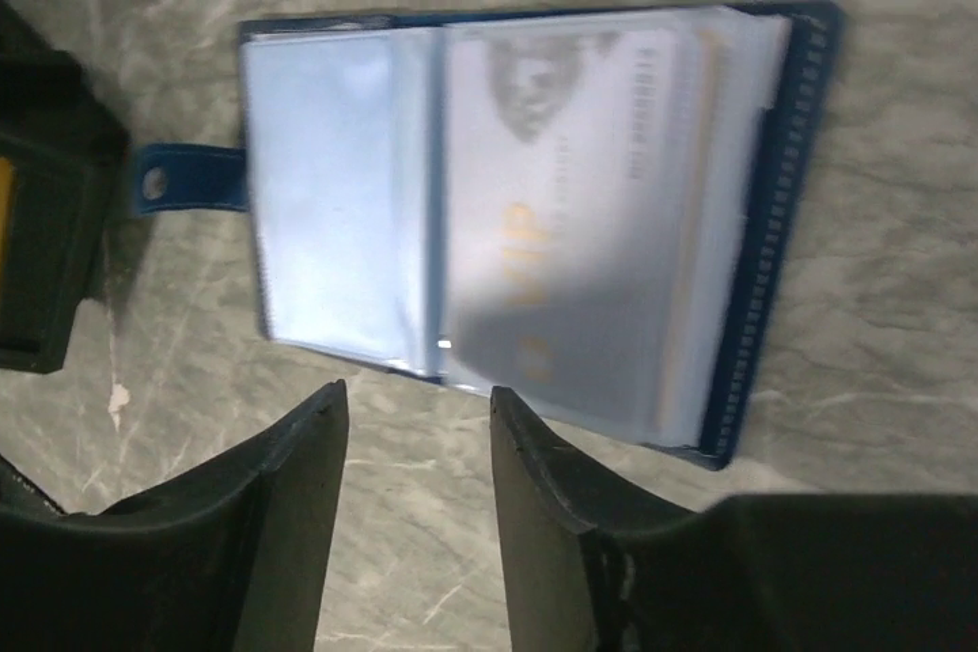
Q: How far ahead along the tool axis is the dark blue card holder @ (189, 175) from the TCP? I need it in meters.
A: 0.069 meters
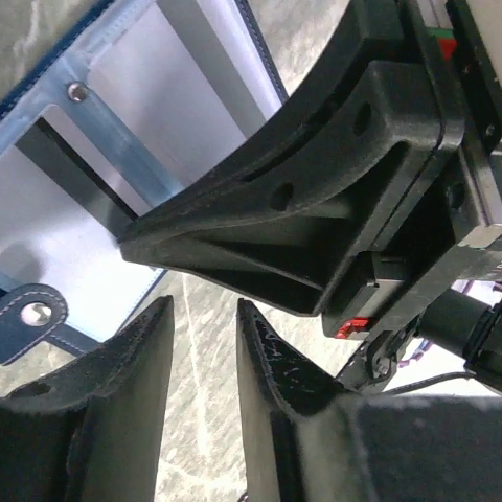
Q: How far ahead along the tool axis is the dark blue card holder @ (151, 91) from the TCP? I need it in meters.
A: 0.066 meters
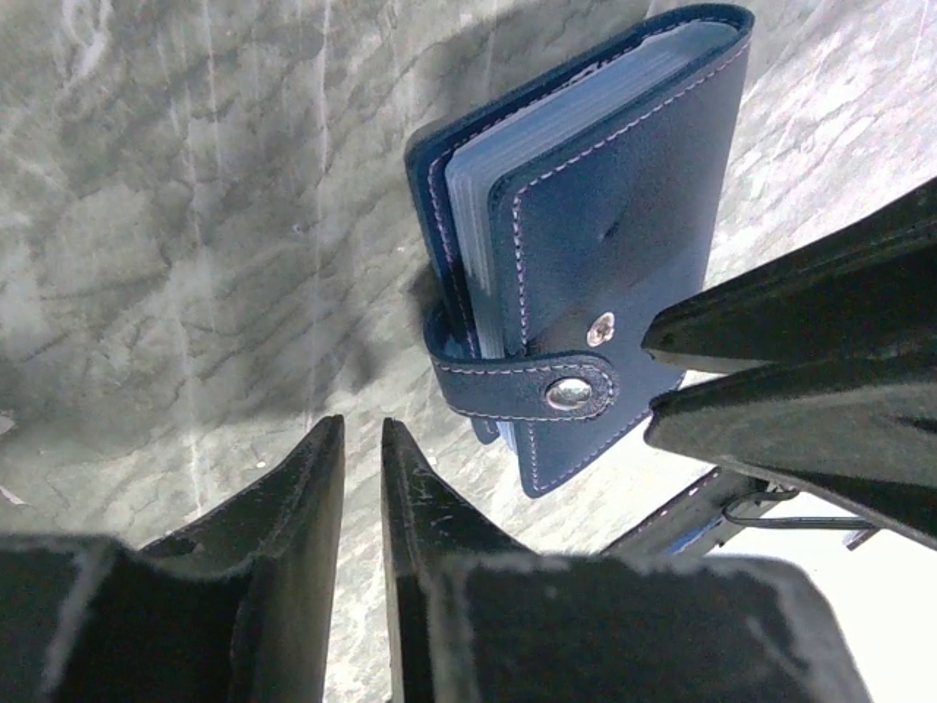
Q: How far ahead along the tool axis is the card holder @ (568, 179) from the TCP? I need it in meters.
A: 0.014 meters
